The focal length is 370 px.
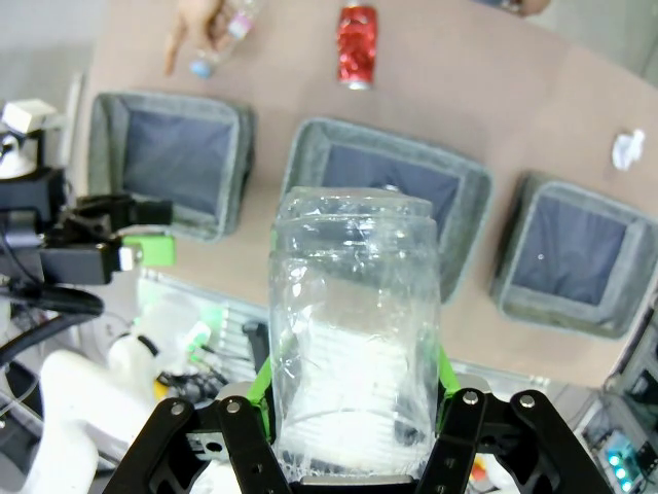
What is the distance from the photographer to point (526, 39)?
1.538ft

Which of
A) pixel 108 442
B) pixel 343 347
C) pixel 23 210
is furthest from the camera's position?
pixel 108 442

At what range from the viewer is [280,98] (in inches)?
22.17

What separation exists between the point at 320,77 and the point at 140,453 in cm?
56.7

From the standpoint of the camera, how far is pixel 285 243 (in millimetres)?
117

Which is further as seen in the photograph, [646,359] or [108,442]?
[108,442]

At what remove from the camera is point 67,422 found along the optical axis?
49.8 cm

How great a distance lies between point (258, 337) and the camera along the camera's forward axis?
0.838 m

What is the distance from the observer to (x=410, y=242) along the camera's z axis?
0.113 m

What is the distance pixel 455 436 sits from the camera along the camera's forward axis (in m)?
0.086

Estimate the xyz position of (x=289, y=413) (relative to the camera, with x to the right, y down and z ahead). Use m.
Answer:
(-0.012, 0.049, 0.111)

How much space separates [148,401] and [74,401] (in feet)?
0.454

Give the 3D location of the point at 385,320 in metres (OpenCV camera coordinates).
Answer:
(0.017, 0.019, 0.107)

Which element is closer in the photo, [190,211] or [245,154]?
[245,154]

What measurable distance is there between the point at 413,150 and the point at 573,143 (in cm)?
27.5

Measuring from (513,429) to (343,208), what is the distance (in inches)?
3.25

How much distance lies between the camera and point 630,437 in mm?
1173

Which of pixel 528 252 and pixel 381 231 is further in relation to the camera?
pixel 528 252

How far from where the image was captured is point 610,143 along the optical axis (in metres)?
0.493

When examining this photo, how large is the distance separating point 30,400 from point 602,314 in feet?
9.649

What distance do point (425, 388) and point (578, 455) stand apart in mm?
50

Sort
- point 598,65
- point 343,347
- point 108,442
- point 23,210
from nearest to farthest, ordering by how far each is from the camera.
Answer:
point 343,347 → point 23,210 → point 598,65 → point 108,442

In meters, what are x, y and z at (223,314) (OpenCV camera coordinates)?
(-0.243, 0.137, 0.859)
